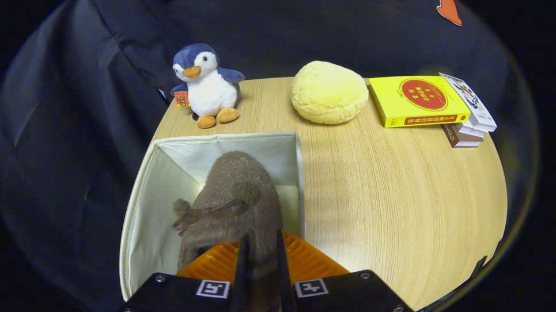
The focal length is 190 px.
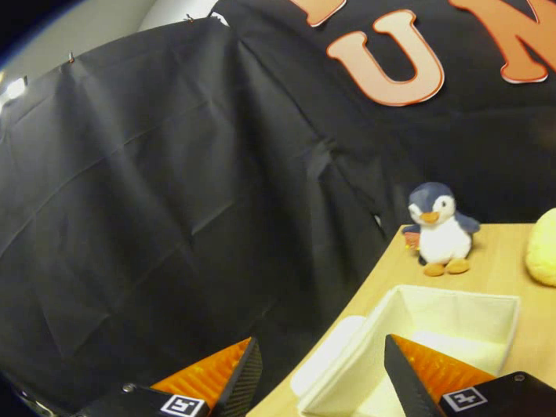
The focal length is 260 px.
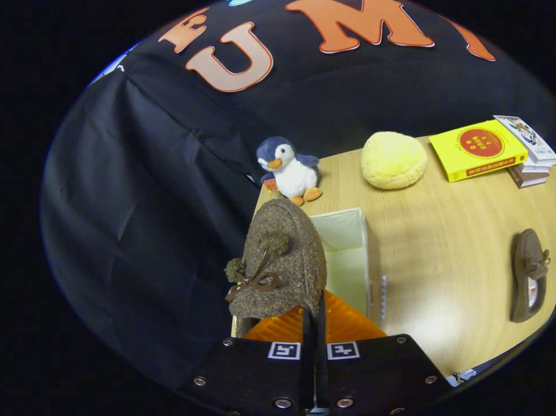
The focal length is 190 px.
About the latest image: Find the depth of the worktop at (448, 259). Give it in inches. 9.5
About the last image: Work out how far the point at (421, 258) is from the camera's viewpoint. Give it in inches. 11.0
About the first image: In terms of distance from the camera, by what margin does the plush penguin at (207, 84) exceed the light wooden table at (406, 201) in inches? 2.5
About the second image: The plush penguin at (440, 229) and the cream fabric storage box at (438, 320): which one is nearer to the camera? cream fabric storage box
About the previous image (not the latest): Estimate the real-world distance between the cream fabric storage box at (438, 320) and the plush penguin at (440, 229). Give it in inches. 9.2
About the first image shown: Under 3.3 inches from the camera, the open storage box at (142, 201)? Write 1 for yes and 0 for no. 0
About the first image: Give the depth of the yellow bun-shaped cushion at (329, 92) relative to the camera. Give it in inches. 12.8
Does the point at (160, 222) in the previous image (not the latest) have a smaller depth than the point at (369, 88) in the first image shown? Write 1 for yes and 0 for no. 0
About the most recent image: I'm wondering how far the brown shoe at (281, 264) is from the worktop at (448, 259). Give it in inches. 13.5
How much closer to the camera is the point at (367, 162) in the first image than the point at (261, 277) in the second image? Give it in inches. 19.2
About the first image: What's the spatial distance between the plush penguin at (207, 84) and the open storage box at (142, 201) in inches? 11.9
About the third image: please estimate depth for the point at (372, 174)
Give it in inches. 15.0
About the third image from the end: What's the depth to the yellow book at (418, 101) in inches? 13.9
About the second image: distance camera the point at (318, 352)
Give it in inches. 17.9
